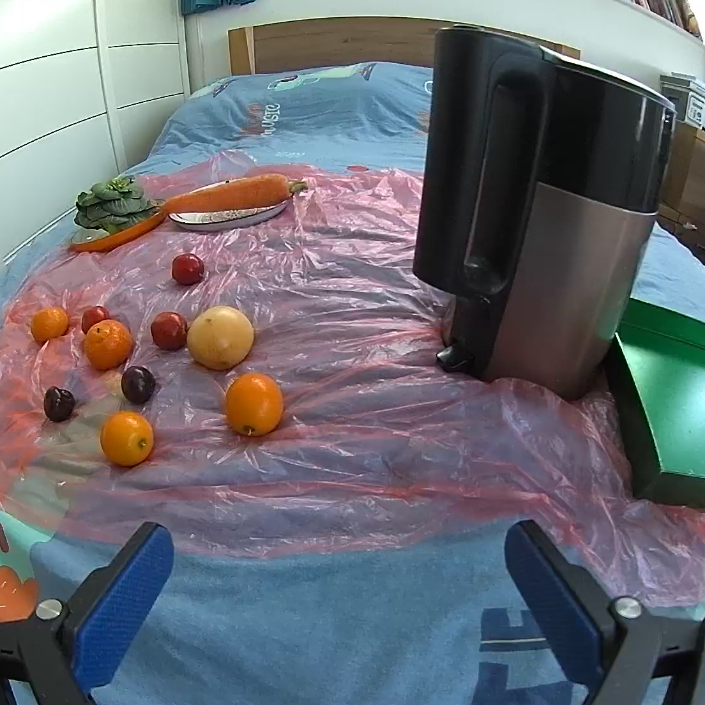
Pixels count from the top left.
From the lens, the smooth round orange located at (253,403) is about 10 inches away.
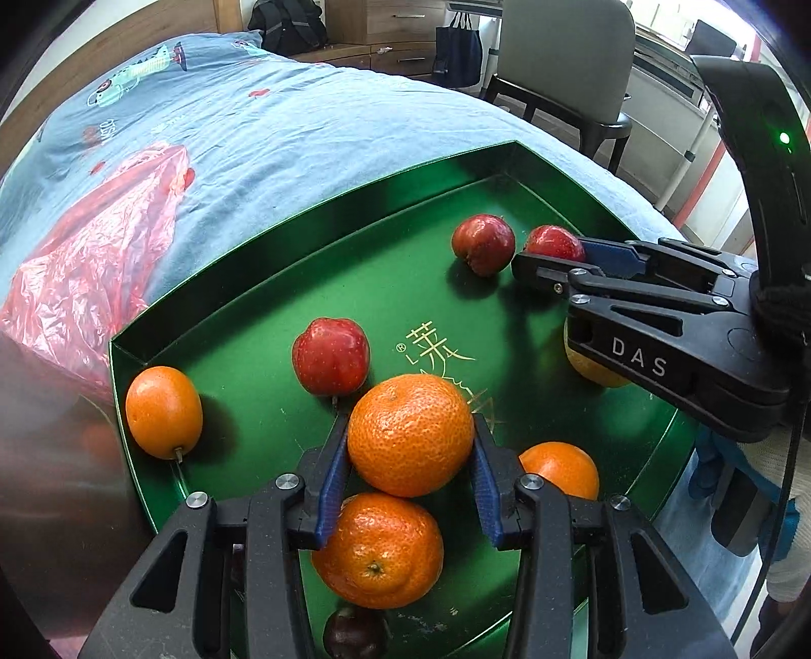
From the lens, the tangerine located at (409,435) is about 4 inches away.
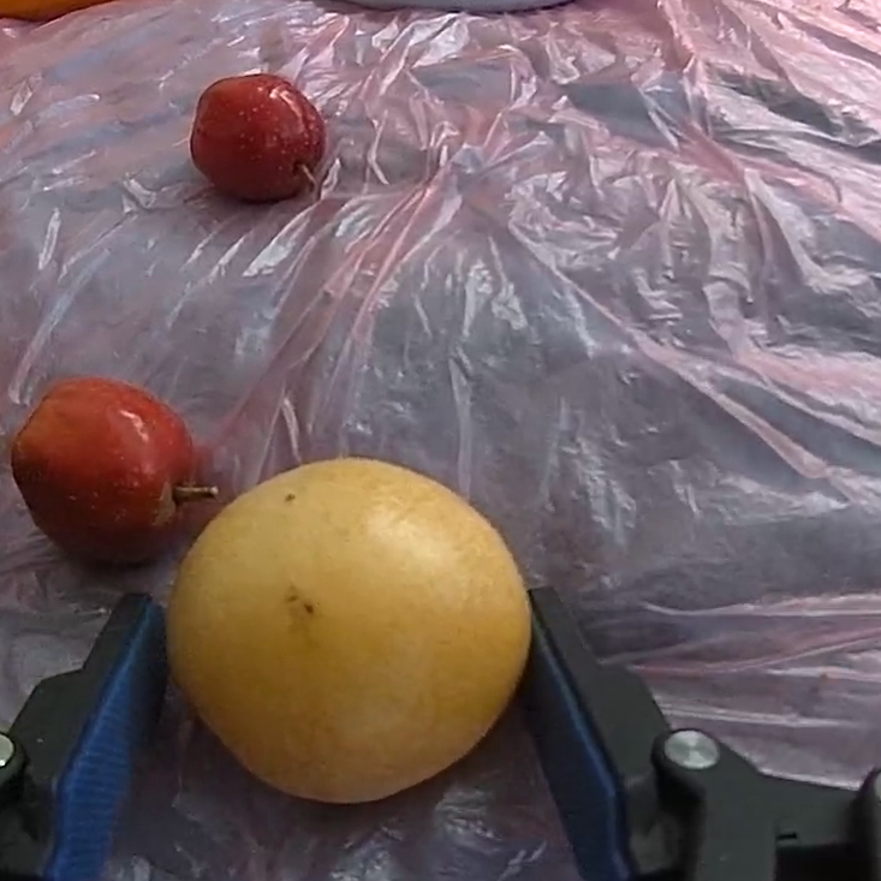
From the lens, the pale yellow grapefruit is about 3 inches away.
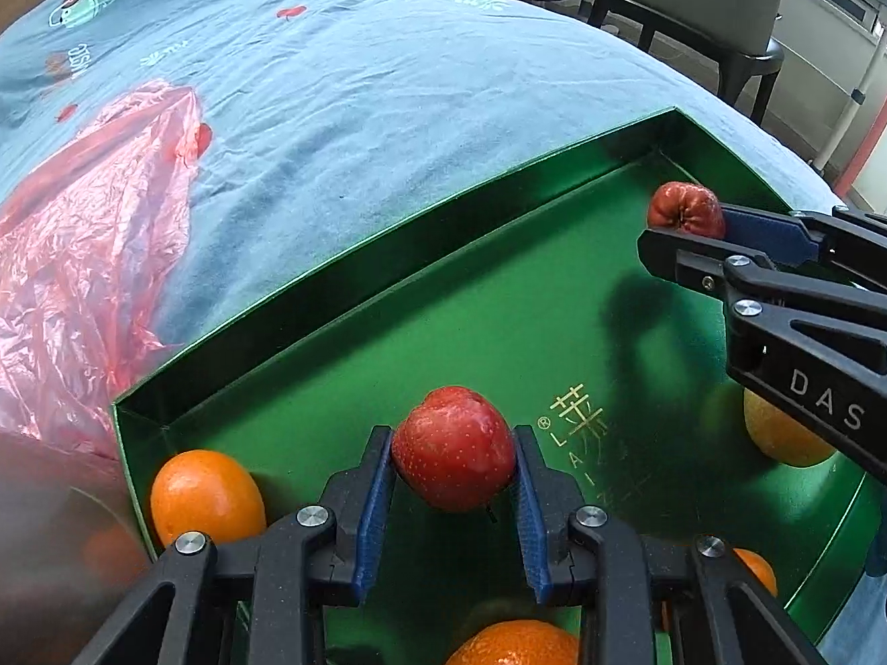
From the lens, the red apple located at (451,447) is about 4 inches away.
